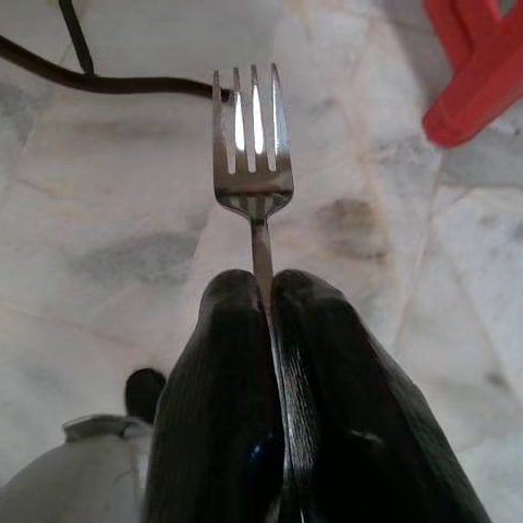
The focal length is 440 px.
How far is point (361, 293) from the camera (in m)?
0.638
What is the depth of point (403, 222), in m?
0.655
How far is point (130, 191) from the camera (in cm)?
66.8
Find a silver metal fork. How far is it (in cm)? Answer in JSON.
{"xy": [253, 187], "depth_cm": 12.4}
